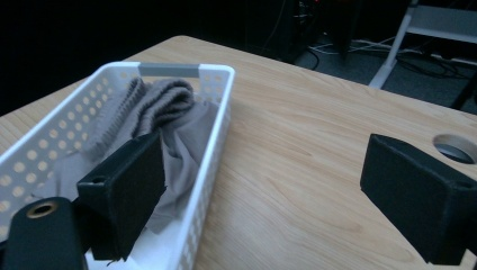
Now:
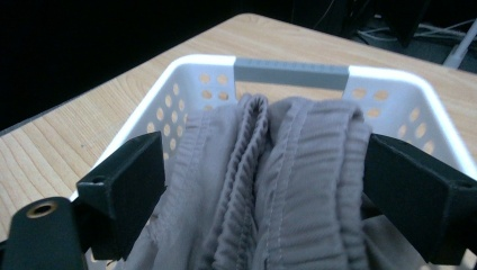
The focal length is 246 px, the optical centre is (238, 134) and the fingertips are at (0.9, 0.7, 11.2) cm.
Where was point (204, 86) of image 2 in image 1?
[123, 79]
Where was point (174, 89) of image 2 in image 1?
[104, 81]
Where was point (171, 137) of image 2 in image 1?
[102, 109]
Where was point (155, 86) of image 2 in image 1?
[89, 78]
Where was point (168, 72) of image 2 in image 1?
[98, 71]
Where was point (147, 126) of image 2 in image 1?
[83, 99]
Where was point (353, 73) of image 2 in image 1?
[200, 67]
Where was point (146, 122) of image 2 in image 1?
[82, 97]
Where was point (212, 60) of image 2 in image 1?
[126, 64]
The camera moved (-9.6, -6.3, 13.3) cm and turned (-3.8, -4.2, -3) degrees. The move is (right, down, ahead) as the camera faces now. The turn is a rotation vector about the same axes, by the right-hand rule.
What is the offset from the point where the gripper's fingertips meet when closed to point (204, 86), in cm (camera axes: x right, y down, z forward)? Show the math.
Same point in image 1: (123, 79)
Lens distortion: small
Corrected for the turn = (123, 79) rotated by (3.8, 4.2, 3) degrees = (146, 58)
Shift in x = 146 − 204 = -58 px
Pixels from centre = 146 − 238 = -92 px
Depth = (focal length × move right − pixels from centre × move ahead) / shift = (246 × (-9.6) − (-92) × 13.3) / (-58) = (-2361.6 − (-1223.6)) / (-58) = -1138 / (-58) = 19.6 cm
Right of the camera = (x − centre x) × depth / focal length = (204 − 238) × 19.6 / 246 = -2.7 cm
Down from the camera = (y − centre y) × depth / focal length = (86 − 134) × 19.6 / 246 = -3.8 cm
Offset = (right, down, depth) − fingertips = (-2.7, -3.8, 19.6) − (0.9, 0.7, 11.2) = (-3.6, -4.5, 8.4) cm
Is that point where the fingertips would close? no
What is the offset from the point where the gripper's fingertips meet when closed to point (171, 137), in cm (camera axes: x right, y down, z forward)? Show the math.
Same point in image 1: (102, 109)
Lens distortion: small
Corrected for the turn = (102, 109) rotated by (3.8, 4.2, 3) degrees = (125, 87)
Shift in y = 87 − 137 = -50 px
Pixels from centre = 87 − 134 = -47 px
Depth = (focal length × move down − pixels from centre × move ahead) / shift = (246 × (-6.3) − (-47) × 13.3) / (-50) = (-1549.8 − (-625.1)) / (-50) = -924.7 / (-50) = 18.5 cm
Right of the camera = (x − centre x) × depth / focal length = (171 − 238) × 18.5 / 246 = -5.0 cm
Down from the camera = (y − centre y) × depth / focal length = (137 − 134) × 18.5 / 246 = 0.2 cm
Offset = (right, down, depth) − fingertips = (-5.0, 0.2, 18.5) − (0.9, 0.7, 11.2) = (-5.9, -0.5, 7.3) cm
Is that point where the fingertips would close? no
